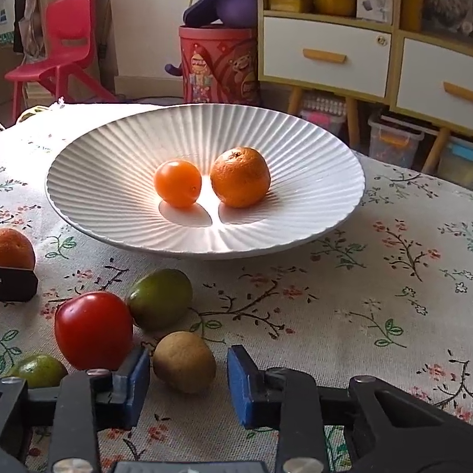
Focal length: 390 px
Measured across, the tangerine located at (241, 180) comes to 3.9 centimeters.
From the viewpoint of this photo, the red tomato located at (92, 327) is 16.3 centimeters away.
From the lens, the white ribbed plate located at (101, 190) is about 25.5 centimeters away.
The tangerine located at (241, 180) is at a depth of 24.4 centimeters.
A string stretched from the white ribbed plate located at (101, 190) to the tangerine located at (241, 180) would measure 9.3 centimeters.
